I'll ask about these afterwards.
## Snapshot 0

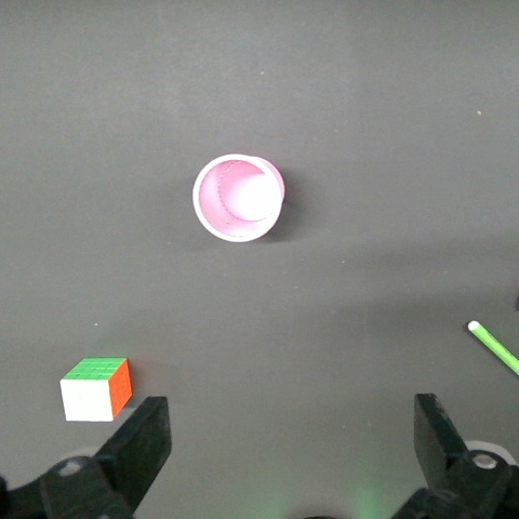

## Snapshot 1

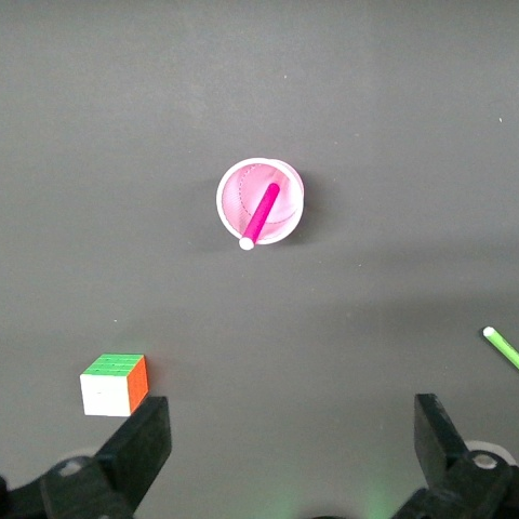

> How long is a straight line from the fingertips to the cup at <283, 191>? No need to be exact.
approximately 39 cm
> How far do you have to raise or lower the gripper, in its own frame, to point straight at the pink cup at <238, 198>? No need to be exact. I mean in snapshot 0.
11 cm up
